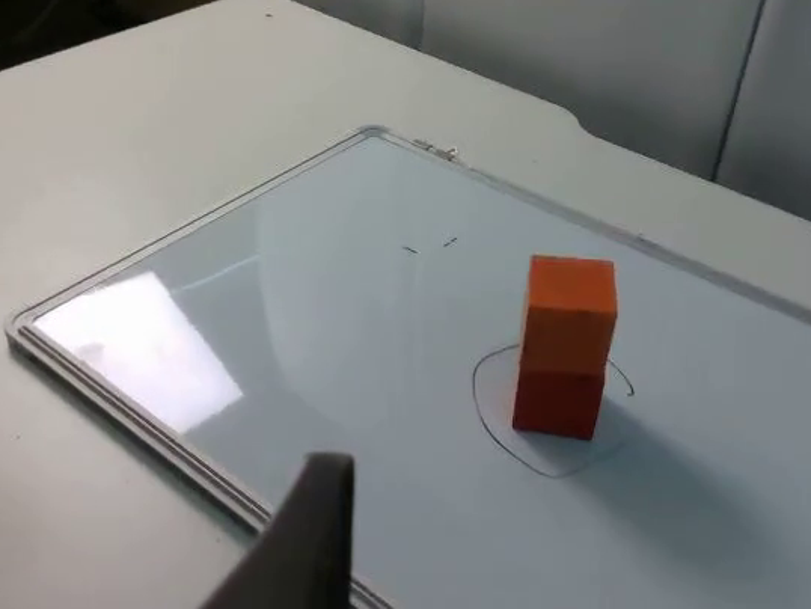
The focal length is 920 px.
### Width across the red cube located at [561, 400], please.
About 4.8 cm

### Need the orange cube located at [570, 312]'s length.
About 10.9 cm

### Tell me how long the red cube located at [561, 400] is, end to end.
About 10.9 cm

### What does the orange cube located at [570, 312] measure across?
About 4.8 cm

